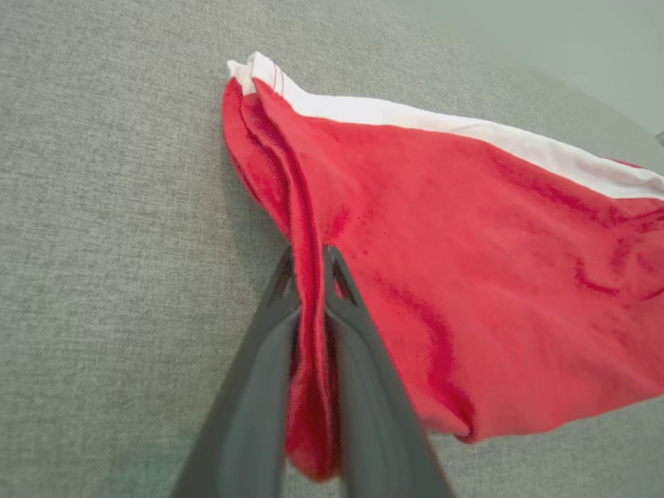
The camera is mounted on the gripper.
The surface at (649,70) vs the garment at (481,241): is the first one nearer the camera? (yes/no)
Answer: no
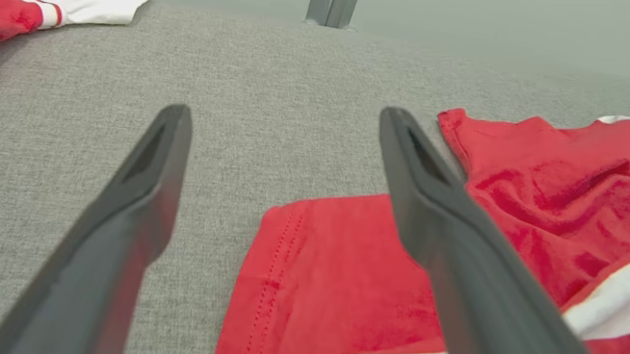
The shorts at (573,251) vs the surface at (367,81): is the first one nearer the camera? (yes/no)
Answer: yes
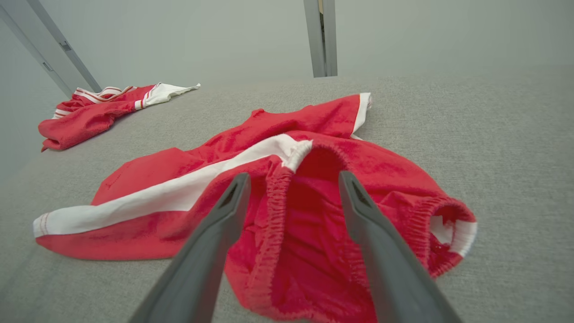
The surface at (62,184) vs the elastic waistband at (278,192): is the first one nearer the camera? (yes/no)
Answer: no
